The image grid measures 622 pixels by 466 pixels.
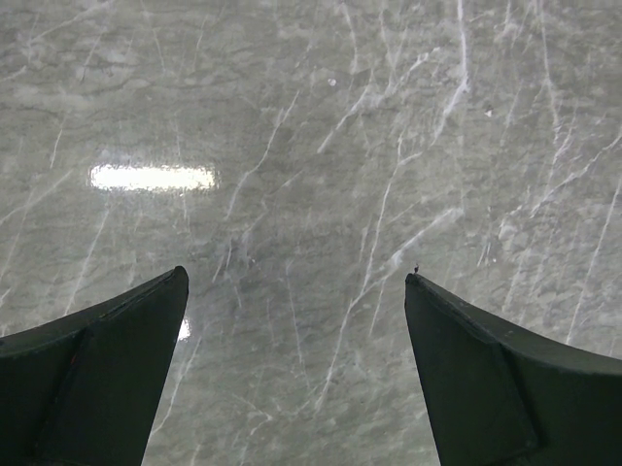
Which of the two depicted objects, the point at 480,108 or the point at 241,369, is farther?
the point at 480,108

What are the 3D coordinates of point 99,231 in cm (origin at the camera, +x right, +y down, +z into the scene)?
(-16.9, -0.3, 30.4)

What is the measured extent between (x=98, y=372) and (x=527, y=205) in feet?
1.477

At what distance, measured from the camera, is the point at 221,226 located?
1.086 ft

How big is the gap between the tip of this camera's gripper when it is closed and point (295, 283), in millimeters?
206

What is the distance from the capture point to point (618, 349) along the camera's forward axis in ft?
1.573

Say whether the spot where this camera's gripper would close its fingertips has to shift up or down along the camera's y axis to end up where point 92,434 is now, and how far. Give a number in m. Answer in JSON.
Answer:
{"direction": "down", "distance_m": 0.029}

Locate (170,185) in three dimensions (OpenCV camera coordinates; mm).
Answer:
(-116, -41, 317)

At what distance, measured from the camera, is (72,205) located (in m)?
0.297

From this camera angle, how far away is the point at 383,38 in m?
0.363

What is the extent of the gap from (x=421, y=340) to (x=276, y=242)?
0.229m

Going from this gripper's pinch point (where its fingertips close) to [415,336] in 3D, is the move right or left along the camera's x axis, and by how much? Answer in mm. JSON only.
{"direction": "right", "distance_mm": 44}

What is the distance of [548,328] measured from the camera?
44.4 centimetres

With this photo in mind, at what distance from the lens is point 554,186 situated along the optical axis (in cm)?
43.3

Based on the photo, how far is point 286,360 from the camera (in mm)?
355

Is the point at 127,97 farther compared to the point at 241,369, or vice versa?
the point at 241,369

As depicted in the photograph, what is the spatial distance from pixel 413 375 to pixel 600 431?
368mm

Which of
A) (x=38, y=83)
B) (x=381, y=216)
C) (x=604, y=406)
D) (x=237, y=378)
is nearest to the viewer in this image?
(x=604, y=406)

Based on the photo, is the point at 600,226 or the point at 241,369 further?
the point at 600,226

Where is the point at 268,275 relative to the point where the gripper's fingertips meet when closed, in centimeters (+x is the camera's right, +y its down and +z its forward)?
(-3.1, 1.8, 19.6)

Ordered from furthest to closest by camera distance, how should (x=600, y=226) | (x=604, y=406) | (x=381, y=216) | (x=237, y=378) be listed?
(x=600, y=226) → (x=381, y=216) → (x=237, y=378) → (x=604, y=406)

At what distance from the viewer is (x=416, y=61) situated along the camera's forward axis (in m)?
0.374

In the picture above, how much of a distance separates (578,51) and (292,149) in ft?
1.187

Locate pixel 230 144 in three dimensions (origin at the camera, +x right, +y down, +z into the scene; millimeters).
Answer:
(-68, -79, 329)

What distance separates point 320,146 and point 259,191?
7.1 centimetres

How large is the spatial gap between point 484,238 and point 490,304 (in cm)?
7.4

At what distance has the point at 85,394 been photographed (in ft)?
0.276
